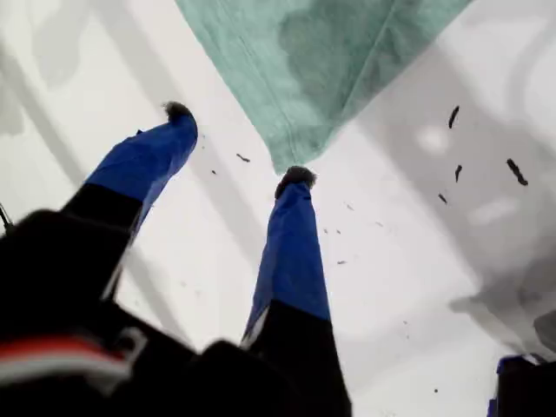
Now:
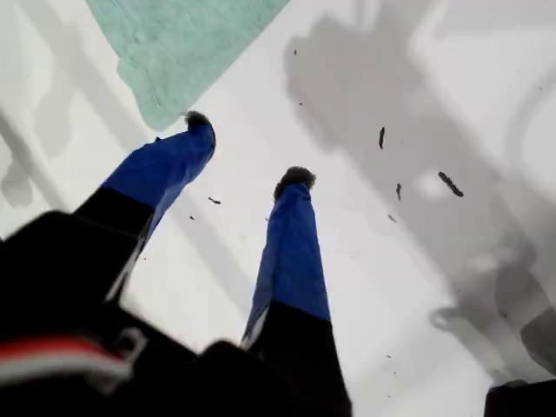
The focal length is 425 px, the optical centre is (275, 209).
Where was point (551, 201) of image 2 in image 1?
out of view
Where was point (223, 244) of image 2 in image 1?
[246, 200]
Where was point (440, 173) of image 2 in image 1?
[508, 160]
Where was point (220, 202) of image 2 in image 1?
[249, 160]
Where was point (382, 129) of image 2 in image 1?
[456, 107]
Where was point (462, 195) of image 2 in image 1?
[526, 184]
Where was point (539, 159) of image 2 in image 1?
out of view
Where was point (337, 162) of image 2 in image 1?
[395, 132]
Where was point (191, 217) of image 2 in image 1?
[213, 171]
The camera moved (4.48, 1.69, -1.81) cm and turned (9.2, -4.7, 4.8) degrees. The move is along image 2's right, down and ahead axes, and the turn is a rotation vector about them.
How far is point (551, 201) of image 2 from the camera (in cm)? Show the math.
Same point in image 1: out of view, so can't triangulate
Depth: about 19.4 cm
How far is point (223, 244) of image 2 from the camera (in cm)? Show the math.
Same point in image 1: (246, 200)
Lens distortion: small
With the camera's turn undone = (246, 200) rotated by (-9.2, 4.7, -4.8) degrees = (283, 270)
Shift in x = 283 - 223 = 60 px
Pixels from centre = 283 - 275 = 8 px
Depth = (focal length * move right - pixels from centre * move ahead) / shift = (425 * 4.48 - 8 * (-1.81)) / 60 = (1904 - (-14.48)) / 60 = 1918.48 / 60 = 32.0 cm
